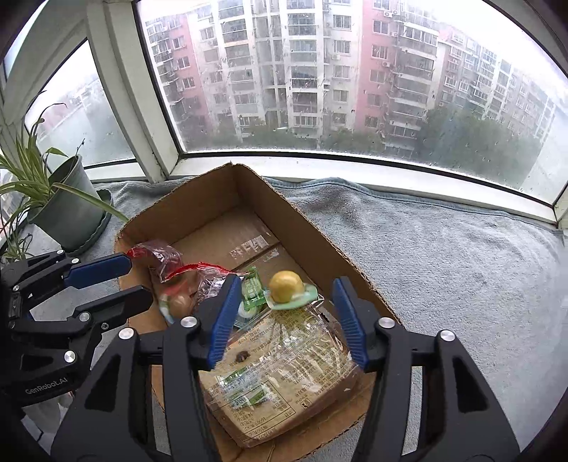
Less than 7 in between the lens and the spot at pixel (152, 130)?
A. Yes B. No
B
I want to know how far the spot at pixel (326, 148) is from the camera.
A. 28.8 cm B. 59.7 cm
A
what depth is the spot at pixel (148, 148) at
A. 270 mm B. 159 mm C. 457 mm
A
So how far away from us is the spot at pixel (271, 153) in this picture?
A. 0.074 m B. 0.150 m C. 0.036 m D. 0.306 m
D
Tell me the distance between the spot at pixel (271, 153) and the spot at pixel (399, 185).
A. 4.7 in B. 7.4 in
B
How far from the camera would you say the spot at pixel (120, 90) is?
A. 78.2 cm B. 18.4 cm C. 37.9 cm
B
